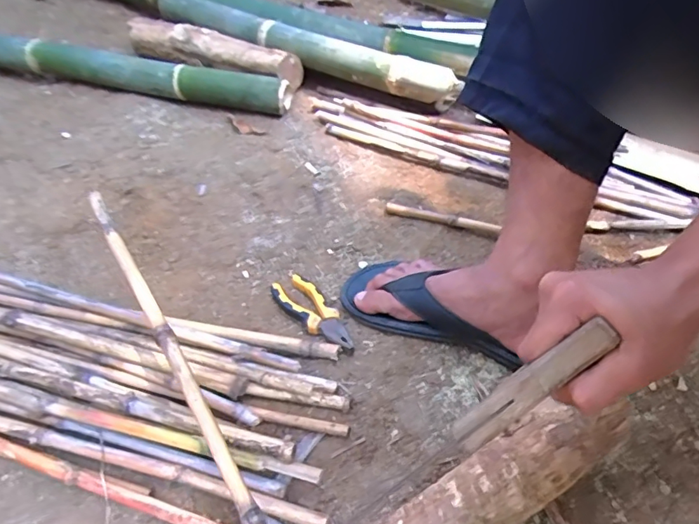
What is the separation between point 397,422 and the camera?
498 millimetres

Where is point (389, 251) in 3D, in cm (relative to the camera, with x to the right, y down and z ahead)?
(5.7, -1.5, 70.3)

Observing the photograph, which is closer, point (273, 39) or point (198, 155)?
point (198, 155)

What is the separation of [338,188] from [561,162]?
0.406 meters

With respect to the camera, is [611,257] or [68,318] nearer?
[68,318]

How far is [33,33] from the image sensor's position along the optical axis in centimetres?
131.2

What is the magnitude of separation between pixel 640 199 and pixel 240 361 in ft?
2.061

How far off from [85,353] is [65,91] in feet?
2.307

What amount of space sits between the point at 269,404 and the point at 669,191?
0.672m

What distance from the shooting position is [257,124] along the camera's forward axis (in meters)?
0.899

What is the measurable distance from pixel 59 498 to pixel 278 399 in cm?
22.1

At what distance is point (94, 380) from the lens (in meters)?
0.524

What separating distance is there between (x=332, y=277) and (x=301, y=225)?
0.361 feet

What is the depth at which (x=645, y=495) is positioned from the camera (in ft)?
1.541

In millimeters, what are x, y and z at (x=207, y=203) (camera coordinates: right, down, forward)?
(-215, -90, 771)

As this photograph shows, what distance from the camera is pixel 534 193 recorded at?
473 millimetres

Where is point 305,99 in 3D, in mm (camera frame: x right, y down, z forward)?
(-84, -316, 976)

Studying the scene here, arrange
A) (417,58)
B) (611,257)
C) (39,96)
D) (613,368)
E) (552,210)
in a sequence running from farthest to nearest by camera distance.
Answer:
(39,96), (417,58), (611,257), (552,210), (613,368)

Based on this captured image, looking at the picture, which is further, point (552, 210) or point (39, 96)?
point (39, 96)

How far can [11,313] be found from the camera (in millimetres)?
567

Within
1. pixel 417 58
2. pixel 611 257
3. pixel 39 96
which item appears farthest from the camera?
pixel 39 96

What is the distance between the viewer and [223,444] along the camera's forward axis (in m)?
0.408

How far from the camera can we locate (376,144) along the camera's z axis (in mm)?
862
